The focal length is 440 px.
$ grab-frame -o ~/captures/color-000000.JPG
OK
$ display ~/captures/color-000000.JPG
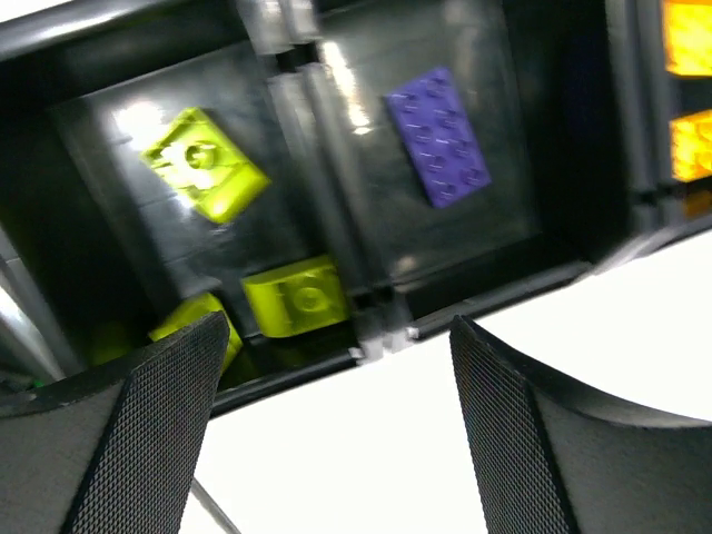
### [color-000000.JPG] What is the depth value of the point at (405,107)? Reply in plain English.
From the lens, the point at (405,107) is about 21.1 centimetres away.

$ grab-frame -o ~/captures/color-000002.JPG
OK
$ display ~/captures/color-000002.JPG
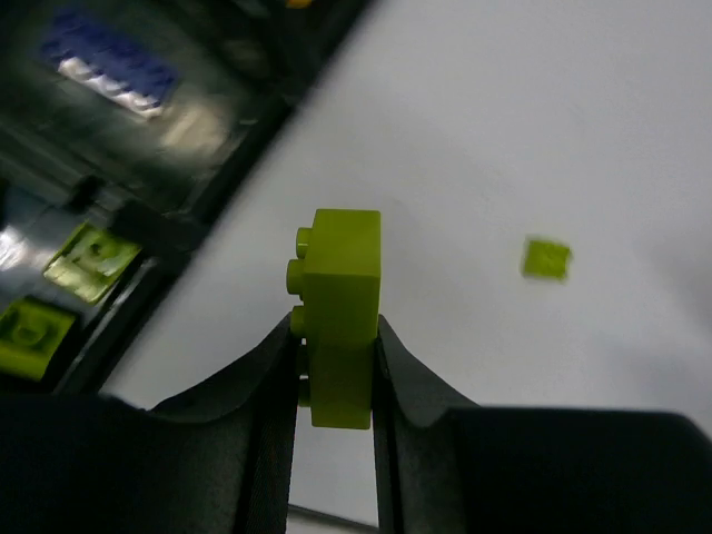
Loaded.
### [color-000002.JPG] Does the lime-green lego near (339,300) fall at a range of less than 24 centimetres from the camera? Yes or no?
Yes.

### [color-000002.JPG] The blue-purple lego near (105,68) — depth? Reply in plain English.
The camera sees the blue-purple lego near (105,68) at a depth of 23.8 centimetres.

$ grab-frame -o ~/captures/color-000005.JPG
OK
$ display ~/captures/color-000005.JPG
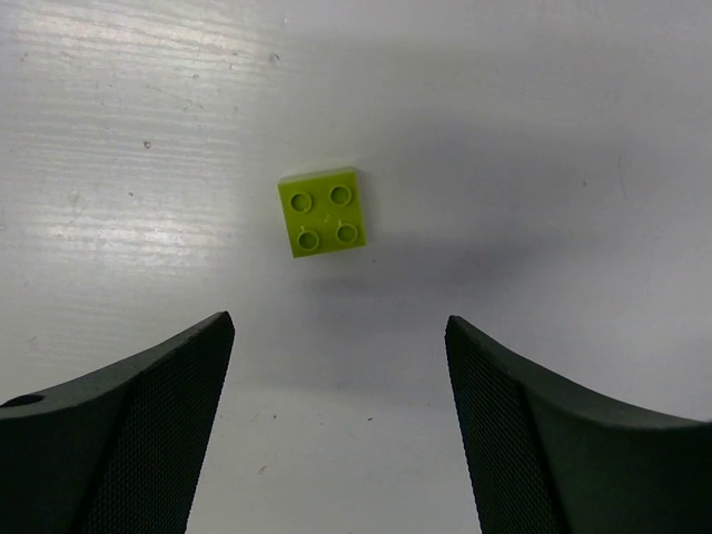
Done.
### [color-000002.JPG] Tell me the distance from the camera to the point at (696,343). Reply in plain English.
The distance from the camera to the point at (696,343) is 46.1 centimetres.

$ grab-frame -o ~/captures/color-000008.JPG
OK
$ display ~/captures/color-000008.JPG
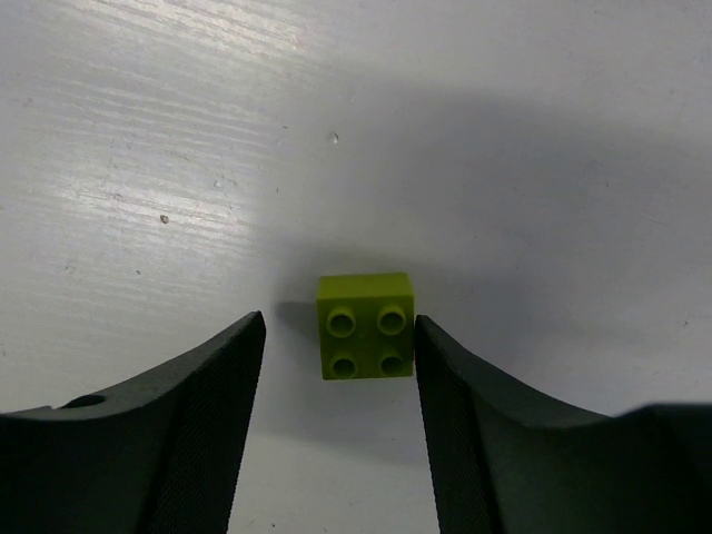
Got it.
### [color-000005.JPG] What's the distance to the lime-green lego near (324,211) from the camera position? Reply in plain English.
The camera depth at the lime-green lego near (324,211) is 17.7 centimetres.

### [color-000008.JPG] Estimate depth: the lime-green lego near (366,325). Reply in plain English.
Relative to the camera, the lime-green lego near (366,325) sits at a depth of 13.9 centimetres.

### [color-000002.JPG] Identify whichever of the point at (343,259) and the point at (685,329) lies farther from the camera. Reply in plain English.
Comparing the point at (685,329) and the point at (343,259), the more distant object is the point at (685,329).

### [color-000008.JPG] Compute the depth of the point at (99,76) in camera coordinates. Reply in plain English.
From where the picture was taken, the point at (99,76) is about 13.2 centimetres away.

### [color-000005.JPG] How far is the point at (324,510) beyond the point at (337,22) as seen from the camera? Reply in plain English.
Along the depth axis, the point at (324,510) lies beyond the point at (337,22) by 8.4 centimetres.

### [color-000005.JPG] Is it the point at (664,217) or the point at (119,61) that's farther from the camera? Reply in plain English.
Of the point at (664,217) and the point at (119,61), the camera is farther from the point at (664,217).

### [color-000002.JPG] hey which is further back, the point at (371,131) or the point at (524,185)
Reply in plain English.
Between the point at (371,131) and the point at (524,185), the more distant from the lens is the point at (524,185).

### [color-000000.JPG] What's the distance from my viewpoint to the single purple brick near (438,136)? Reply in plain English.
Relative to the camera, the single purple brick near (438,136) sits at a depth of 21.8 centimetres.

